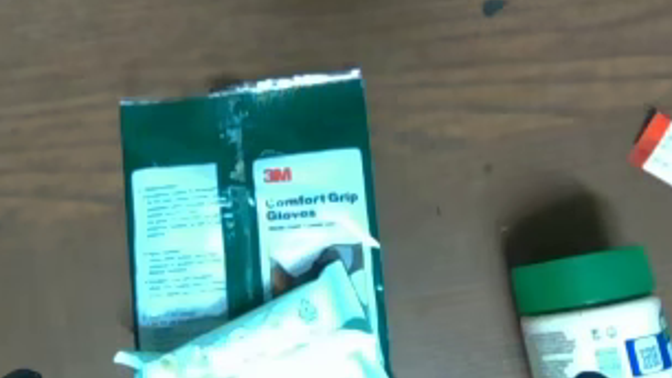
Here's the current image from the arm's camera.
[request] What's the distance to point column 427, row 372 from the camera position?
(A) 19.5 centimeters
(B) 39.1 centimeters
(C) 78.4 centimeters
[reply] B
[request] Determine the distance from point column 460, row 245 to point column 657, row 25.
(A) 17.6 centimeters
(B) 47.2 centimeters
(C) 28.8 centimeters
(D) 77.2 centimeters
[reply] A
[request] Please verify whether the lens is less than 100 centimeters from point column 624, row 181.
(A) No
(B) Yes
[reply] B
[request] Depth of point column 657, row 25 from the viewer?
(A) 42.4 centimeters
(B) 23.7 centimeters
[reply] A
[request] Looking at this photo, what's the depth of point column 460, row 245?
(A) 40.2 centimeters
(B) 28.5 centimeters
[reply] A
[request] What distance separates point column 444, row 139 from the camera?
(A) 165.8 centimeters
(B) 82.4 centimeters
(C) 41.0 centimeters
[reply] C
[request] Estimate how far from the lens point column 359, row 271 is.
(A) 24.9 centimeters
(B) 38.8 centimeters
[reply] B
